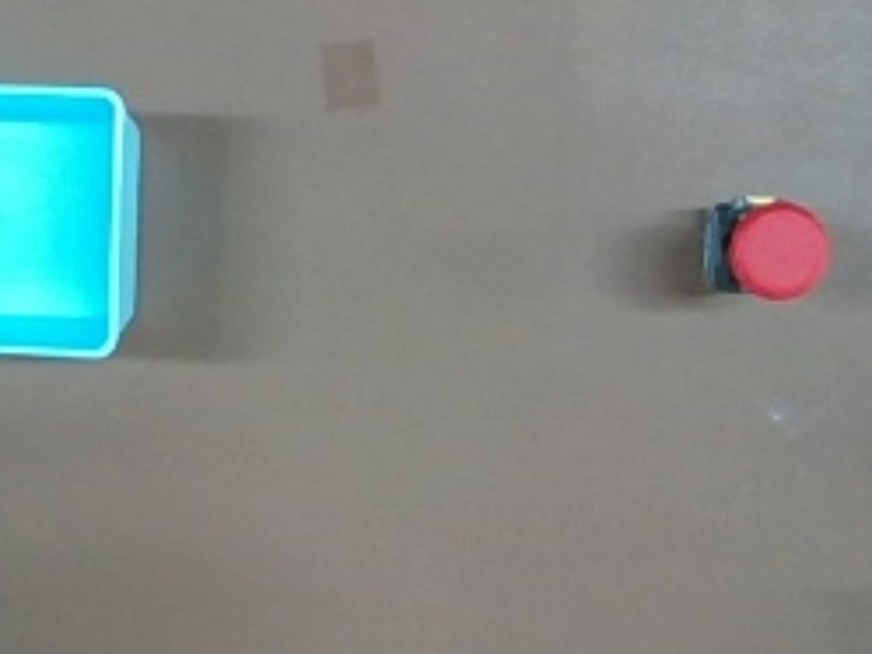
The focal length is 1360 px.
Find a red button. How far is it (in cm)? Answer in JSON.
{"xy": [779, 246], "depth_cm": 52.4}
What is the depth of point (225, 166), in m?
0.609
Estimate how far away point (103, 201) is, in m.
0.607
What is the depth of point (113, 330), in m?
0.547
